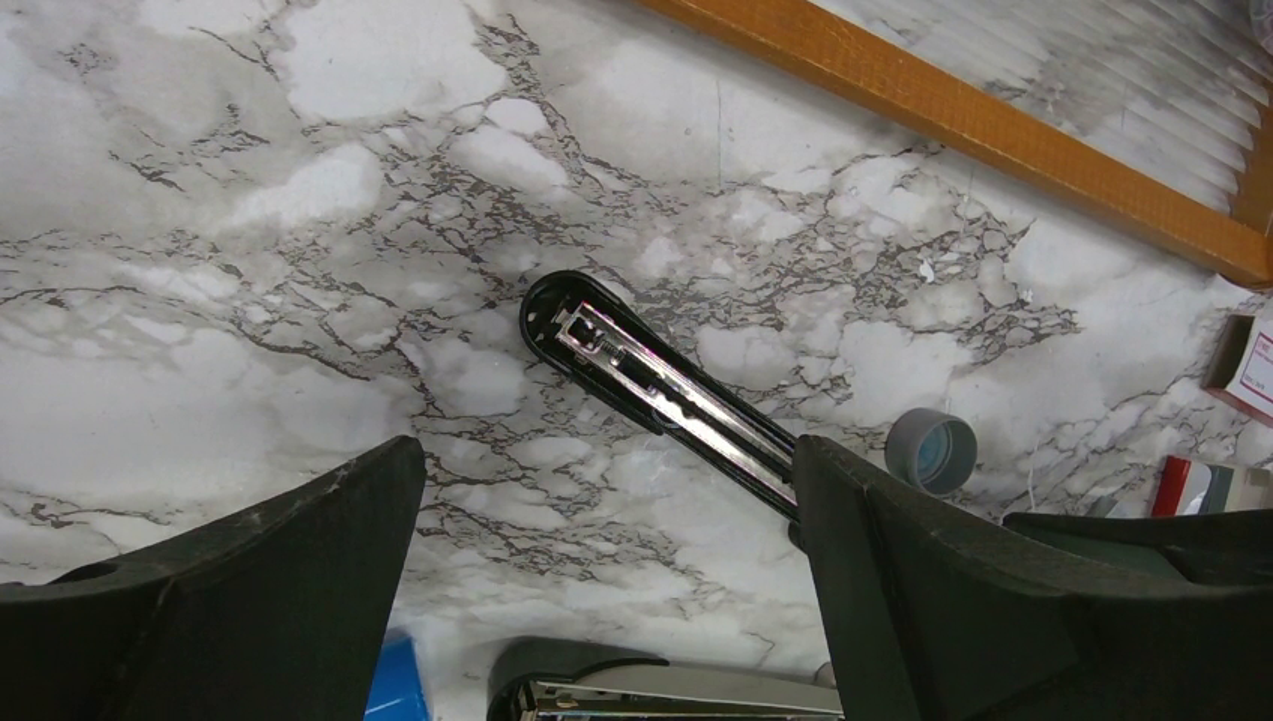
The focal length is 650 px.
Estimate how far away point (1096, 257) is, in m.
0.283
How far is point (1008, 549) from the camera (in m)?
0.083
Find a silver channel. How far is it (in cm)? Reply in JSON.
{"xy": [616, 344], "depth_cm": 20.1}
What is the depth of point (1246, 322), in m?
0.312
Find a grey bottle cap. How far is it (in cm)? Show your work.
Location: (929, 446)
Edge pixels: (891, 432), (972, 468)
Size in pixels = √((972 - 891)² + (468 - 432)²) = 89 px
Physical size ≈ 3.5 cm
Depth = focal length × physical size / size in pixels = 650 × 3.5 / 89 = 25.6 cm
